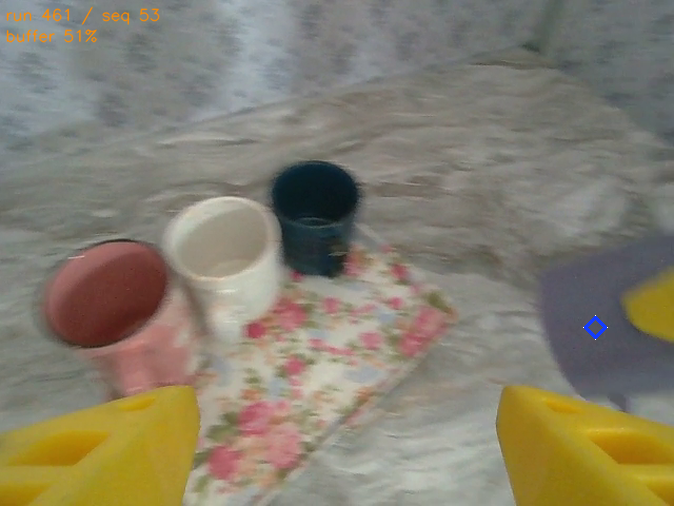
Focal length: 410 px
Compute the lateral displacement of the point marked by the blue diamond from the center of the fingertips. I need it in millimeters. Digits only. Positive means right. +131
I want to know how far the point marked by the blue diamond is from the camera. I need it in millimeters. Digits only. 215
